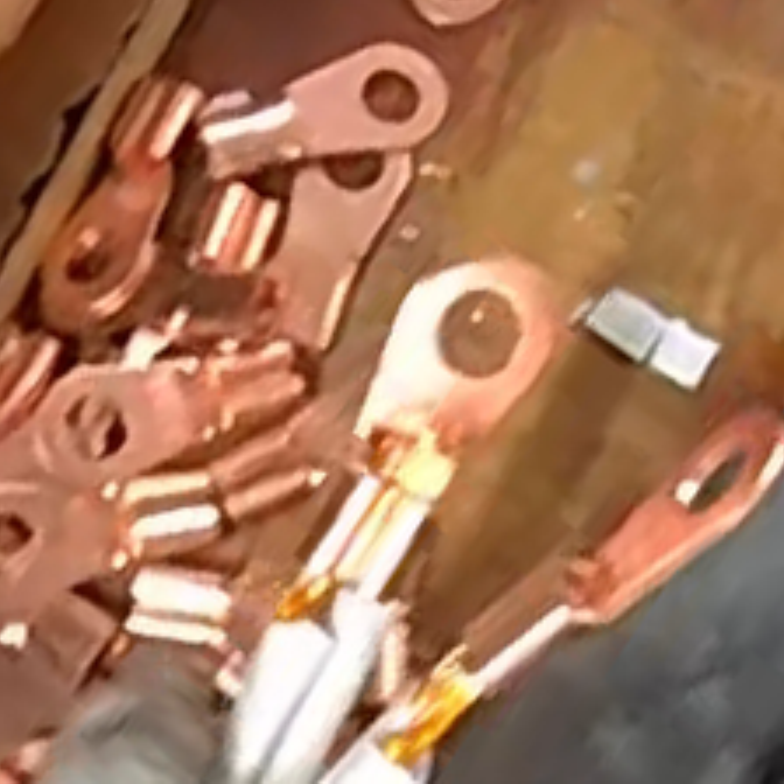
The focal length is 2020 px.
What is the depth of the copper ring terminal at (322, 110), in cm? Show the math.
Opposite edges: (197, 127), (449, 87)
Real span: about 4.4 cm
Apparent span = sqrt((449 - 197)^2 + (127 - 87)^2) = 255 px
Distance from the camera = focal length * real span / apparent span = 2020 * 4.4 / 255 = 34.9 cm
